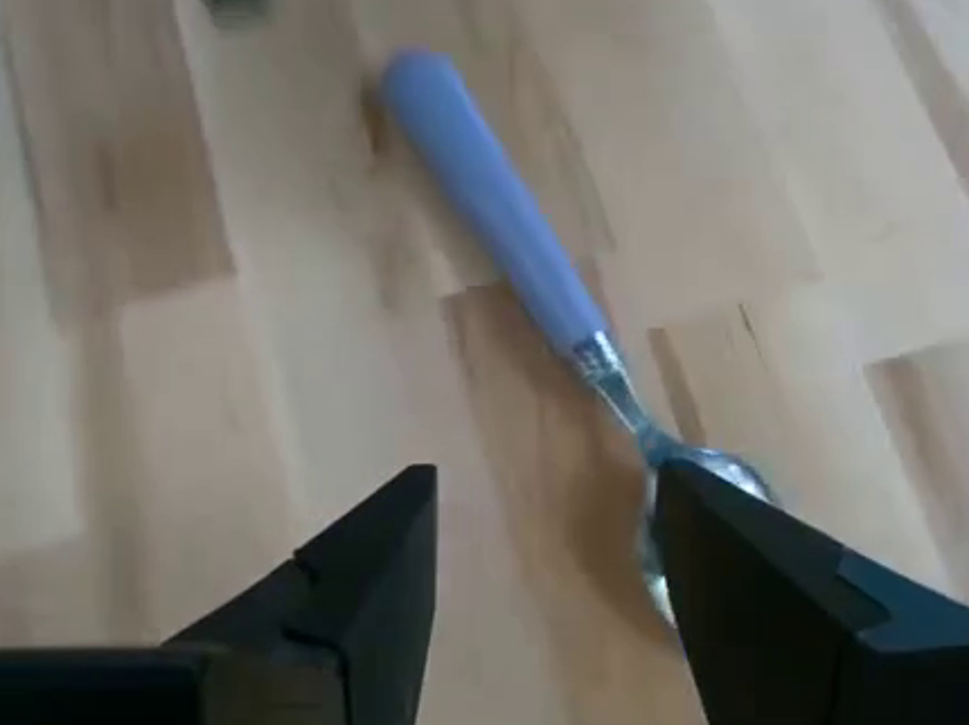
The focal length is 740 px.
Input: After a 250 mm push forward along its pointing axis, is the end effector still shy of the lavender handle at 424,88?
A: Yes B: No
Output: B
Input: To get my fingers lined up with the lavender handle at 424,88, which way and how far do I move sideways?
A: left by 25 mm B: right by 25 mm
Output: A
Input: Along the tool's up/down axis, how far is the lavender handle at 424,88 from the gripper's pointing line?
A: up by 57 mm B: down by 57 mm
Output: A
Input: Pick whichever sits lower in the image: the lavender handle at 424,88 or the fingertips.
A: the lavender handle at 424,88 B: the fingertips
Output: B
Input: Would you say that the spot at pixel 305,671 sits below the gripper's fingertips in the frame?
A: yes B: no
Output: A
